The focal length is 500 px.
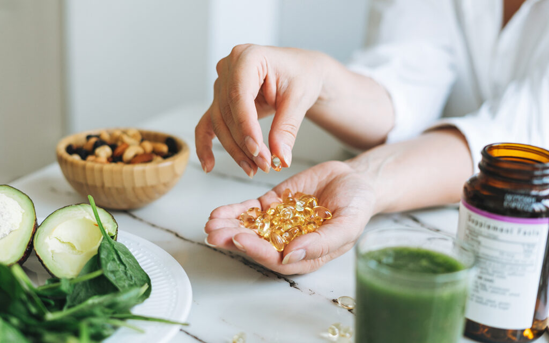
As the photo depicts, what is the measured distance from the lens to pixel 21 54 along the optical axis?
2.47 m

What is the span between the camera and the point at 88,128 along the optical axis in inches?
102

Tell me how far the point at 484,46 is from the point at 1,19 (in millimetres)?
2175

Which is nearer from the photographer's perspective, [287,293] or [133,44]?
[287,293]

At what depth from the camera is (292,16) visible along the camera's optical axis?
2613 mm

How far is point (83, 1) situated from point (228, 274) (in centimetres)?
207

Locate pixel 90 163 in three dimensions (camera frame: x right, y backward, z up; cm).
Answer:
(-31, -85, 1)

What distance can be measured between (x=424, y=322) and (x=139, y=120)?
2267 mm

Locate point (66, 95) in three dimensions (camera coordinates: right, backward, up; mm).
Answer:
(-1074, -2594, 395)

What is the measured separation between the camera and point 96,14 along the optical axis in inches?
94.3

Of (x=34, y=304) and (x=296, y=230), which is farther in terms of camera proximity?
(x=296, y=230)

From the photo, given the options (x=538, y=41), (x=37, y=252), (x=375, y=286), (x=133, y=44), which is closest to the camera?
(x=375, y=286)

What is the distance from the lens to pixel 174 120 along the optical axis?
1554 millimetres

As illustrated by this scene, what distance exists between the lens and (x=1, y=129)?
8.20ft

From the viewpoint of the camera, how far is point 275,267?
2.18 ft

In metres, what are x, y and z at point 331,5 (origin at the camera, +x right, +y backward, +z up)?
(0.28, -2.49, 0.82)

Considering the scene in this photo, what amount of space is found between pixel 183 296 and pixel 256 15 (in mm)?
2194

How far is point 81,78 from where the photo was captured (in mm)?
2508

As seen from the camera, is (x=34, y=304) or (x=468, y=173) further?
(x=468, y=173)

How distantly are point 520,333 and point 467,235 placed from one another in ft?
0.41

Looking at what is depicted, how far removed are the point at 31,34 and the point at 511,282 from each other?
2.55 meters

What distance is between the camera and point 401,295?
0.46 m

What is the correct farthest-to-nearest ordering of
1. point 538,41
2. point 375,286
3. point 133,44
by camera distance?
point 133,44 → point 538,41 → point 375,286
